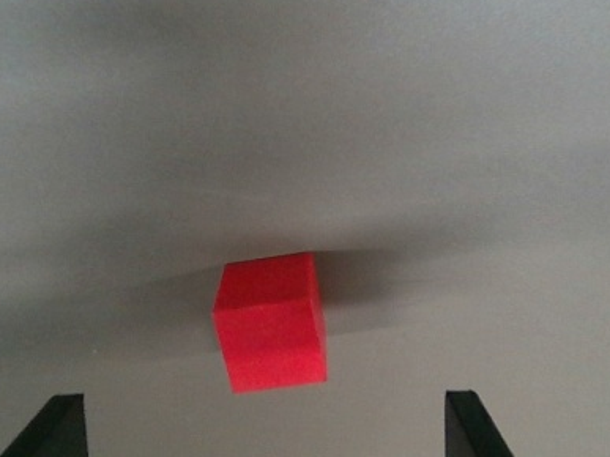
Operator: Who's farther from the camera here, the red cube at (271, 323) or point (372, 446)?
Robot: point (372, 446)
Operator: How far does point (90, 142) lie from the point of view of this shot, in meters? Just the number.
Robot: 0.222
Operator: Depth estimate for point (502, 62), please. (in meters) Just the number.
Robot: 0.208
Operator: Taking depth into account, what's the distance between point (287, 342) and the red cube at (271, 323), in meters? Just the number.
Robot: 0.009
Operator: how about point (287, 342), is it farther than 0.09m from the camera
Yes or no?
Robot: yes
Operator: Using depth, how far is point (372, 446) from point (502, 62), in meters? Just the number.
Robot: 0.176
